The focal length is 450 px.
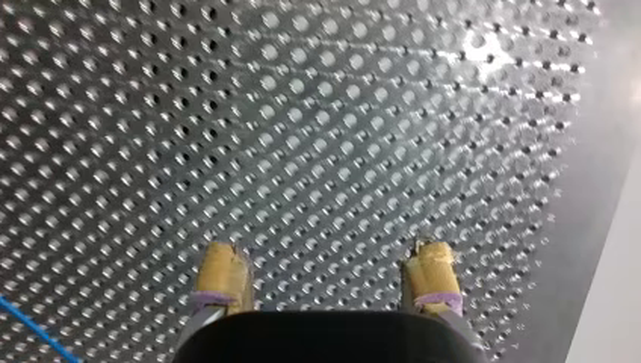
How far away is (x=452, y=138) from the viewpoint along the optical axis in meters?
0.322

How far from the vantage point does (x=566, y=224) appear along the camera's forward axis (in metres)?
0.345

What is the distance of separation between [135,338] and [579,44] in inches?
15.93

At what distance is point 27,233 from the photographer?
0.341m

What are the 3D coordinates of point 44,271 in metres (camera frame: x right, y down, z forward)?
(-0.214, 0.060, 0.353)

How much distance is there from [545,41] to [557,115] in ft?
0.169

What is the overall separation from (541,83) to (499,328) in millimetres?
195

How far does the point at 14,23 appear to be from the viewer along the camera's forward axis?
11.58 inches

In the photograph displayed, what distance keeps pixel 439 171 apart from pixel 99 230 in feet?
0.841

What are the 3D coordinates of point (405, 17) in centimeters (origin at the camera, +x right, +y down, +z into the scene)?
(5.4, -11.4, 29.5)

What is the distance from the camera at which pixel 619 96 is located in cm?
31.3

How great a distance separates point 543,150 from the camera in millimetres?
325

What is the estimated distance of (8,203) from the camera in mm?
333

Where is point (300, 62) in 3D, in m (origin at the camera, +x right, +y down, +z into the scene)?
(-0.015, -0.088, 0.304)

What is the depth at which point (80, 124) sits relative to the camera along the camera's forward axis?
12.49 inches

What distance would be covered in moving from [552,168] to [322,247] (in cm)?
17.7

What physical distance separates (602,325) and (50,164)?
1.465ft

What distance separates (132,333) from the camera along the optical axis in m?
0.384
